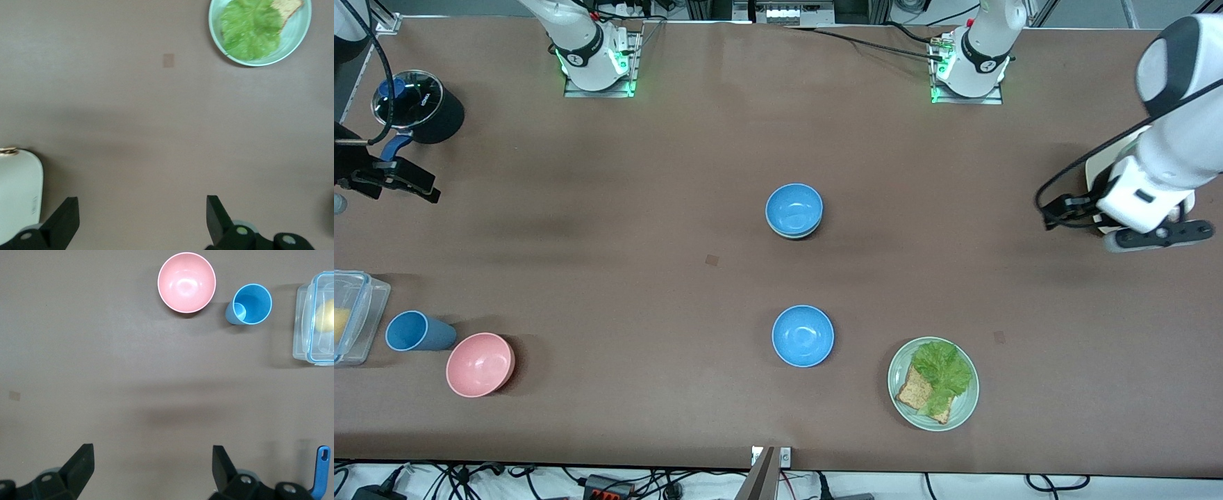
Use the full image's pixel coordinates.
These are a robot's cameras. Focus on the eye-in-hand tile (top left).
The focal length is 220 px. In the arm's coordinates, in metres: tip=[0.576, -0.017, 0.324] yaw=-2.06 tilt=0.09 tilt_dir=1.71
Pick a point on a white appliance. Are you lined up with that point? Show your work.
White appliance: pixel (5, 194)
Going straight down, the gripper lands at: (163, 125)
Offset right in the image ≈ -0.294 m
Offset up in the image ≈ -0.108 m
Image right, in the arm's axes = (cos(yaw), sin(yaw)) = (cos(-2.06), sin(-2.06)) = (-0.470, -0.883)
Image up, in the arm's axes = (-sin(yaw), cos(yaw)) = (0.883, -0.470)
Move = offset right × image right + offset up × image up = -0.294 × (-0.470, -0.883) + (-0.108) × (0.883, -0.470) = (0.043, 0.310) m
New position = tip + move = (0.576, -0.017) + (0.043, 0.310) = (0.619, 0.293) m
Distance to move = √(0.043² + 0.310²) = 0.313 m
Lined up (within 0.02 m)? 0.313 ≥ 0.02, so no
